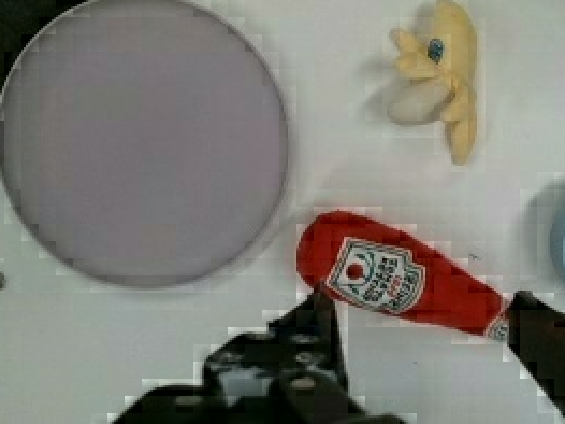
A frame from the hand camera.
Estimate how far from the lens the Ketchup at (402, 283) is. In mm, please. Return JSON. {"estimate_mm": 523}
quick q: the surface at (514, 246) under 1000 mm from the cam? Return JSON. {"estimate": true}
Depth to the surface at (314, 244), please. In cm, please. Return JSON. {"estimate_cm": 53.4}
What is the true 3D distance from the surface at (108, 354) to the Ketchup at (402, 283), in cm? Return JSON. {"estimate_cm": 25.4}
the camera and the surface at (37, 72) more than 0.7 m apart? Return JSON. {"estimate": false}
